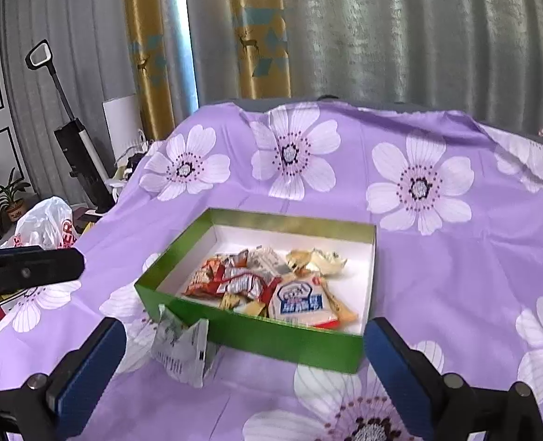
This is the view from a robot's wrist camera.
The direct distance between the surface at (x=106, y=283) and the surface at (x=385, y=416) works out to 43.8 centimeters.
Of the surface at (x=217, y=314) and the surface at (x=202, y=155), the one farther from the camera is the surface at (x=202, y=155).
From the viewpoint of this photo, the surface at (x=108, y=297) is 37.8 centimeters away.
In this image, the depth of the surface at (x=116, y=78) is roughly 116.1 centimeters.
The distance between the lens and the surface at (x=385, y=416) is 21.4 centimeters.
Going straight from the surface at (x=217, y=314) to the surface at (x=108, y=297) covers 22.1 centimeters.
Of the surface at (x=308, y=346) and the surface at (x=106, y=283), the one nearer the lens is the surface at (x=308, y=346).
